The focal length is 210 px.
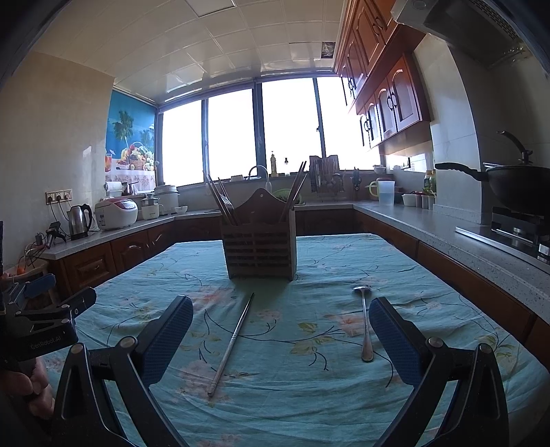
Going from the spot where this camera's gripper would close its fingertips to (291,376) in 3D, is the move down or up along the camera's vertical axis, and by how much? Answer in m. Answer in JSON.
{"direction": "down", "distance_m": 0.108}

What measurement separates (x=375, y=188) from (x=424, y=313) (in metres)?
1.30

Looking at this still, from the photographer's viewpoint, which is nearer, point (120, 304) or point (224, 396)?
point (224, 396)

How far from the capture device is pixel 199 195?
2172mm

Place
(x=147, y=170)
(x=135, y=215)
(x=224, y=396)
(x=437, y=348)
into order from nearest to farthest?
1. (x=437, y=348)
2. (x=224, y=396)
3. (x=135, y=215)
4. (x=147, y=170)

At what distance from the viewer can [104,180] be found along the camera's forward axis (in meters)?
1.35

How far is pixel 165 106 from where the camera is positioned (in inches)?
81.95

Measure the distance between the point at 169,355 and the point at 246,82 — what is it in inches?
104.83

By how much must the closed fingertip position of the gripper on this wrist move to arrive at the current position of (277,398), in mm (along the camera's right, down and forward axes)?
(-3, 114, 24)

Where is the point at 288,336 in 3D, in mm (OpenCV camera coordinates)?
(13, 129, 249)

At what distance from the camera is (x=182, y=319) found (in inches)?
3.60

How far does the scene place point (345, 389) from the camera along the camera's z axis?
153 millimetres

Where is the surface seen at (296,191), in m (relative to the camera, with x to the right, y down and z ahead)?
(0.036, -0.090, 0.423)

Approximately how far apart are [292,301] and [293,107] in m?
2.29

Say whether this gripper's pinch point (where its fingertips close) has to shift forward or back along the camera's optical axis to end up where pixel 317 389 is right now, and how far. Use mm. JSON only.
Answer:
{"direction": "forward", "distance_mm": 30}

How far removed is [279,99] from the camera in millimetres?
2025

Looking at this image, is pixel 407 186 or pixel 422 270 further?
pixel 407 186

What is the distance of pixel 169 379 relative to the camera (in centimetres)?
16.9

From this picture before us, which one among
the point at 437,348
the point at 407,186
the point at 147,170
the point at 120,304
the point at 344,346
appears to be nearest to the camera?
the point at 437,348

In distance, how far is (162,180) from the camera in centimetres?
228.9

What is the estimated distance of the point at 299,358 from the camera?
0.683 feet

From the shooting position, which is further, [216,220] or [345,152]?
[345,152]

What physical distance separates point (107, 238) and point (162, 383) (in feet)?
3.85

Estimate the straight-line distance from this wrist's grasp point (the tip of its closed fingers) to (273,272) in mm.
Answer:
302

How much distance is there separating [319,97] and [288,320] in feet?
7.91

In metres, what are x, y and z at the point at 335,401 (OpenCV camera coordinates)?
(0.050, 0.148, 0.141)

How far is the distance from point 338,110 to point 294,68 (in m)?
0.70
